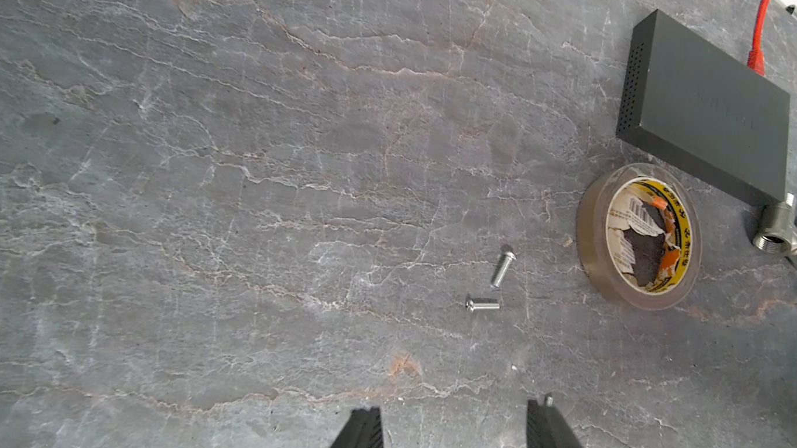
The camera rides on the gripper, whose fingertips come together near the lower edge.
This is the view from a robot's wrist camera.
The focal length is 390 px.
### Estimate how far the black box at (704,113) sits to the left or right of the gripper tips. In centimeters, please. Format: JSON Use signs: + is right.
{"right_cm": 20.5}

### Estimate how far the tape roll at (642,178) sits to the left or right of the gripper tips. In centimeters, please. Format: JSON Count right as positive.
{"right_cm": 14.3}

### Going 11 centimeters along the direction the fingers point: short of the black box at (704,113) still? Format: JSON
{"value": true}

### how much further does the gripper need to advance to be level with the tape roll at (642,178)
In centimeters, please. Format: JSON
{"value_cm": 20.4}

